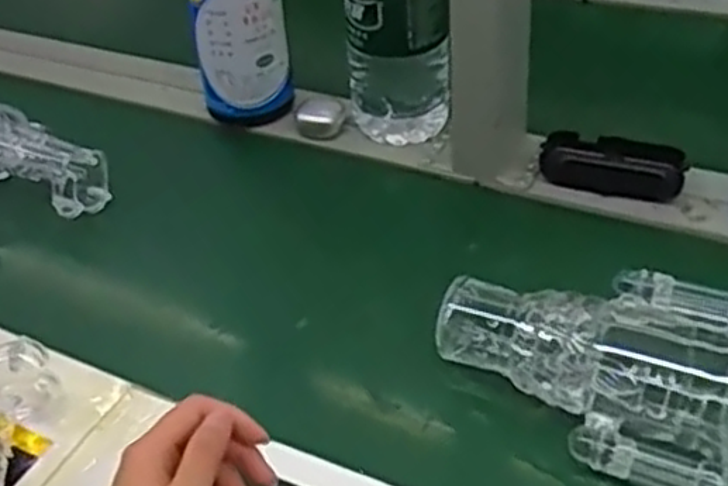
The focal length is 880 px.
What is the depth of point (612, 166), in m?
0.710
